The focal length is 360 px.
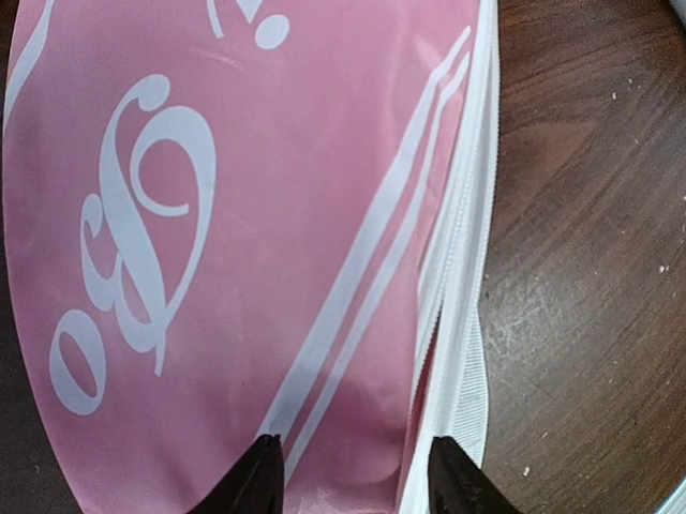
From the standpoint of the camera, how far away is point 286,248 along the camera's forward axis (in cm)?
10.6

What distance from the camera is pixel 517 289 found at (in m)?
0.125

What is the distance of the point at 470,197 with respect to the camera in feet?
0.370

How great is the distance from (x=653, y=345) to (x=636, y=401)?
3.1cm

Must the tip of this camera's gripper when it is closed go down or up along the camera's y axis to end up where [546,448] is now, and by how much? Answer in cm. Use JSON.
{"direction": "down", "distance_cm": 2.8}

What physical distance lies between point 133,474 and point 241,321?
72 millimetres

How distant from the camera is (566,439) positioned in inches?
5.26

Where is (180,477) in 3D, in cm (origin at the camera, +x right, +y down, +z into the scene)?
(-5.9, 7.2, 10.0)

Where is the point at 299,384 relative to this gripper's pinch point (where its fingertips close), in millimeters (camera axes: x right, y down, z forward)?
(-17, -17, 15)

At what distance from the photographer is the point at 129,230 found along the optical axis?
0.096m

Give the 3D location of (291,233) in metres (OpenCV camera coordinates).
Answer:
(-0.018, -0.010, 0.106)

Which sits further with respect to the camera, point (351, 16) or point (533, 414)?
point (533, 414)

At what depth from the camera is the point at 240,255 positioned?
10.3 centimetres

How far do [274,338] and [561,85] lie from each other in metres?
0.153

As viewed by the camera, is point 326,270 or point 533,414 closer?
point 326,270

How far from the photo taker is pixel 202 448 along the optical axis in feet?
0.331

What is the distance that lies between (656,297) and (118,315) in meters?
0.232

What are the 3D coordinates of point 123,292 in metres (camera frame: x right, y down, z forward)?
(-0.071, 0.008, 0.097)

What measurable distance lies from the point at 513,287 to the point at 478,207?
1.31 inches

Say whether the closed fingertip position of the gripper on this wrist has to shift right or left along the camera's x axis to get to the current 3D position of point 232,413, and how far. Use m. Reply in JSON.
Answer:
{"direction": "left", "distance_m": 0.039}

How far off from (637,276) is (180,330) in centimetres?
19.1

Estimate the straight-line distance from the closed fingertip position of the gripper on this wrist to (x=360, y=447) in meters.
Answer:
0.023

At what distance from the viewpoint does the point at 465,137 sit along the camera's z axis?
111mm

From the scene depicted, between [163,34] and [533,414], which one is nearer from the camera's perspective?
[163,34]

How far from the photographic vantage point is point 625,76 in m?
0.131
